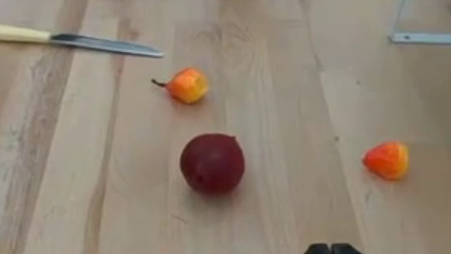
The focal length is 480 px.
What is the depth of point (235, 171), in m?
0.349
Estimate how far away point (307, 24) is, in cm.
53.2
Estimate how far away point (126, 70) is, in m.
0.451
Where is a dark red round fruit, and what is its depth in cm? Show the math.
Position in the image: (211, 156)
Edges: (180, 164), (244, 164)
Size in pixels = 244 - 180 = 64 px
Real size: about 4.6 cm
Distance = focal length * real size / size in pixels = 480 * 4.6 / 64 = 34.5 cm
